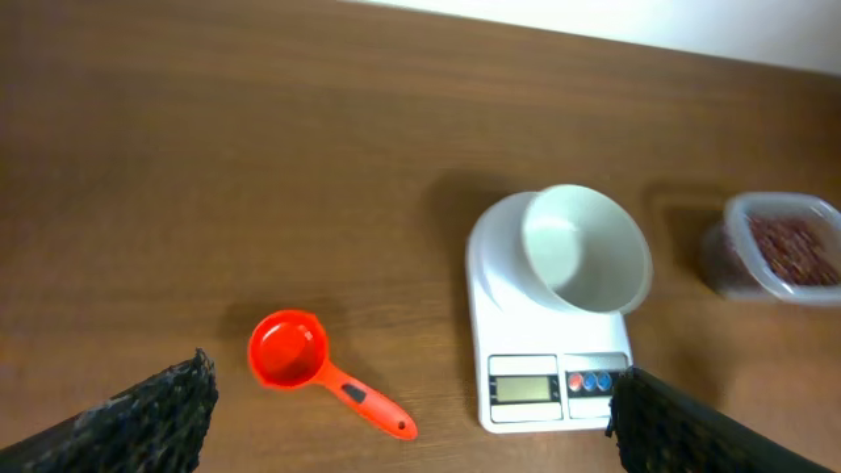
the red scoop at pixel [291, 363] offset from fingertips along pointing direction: 19 centimetres
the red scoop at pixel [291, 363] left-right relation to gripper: Left
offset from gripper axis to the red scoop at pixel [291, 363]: 10 centimetres left, 17 centimetres down
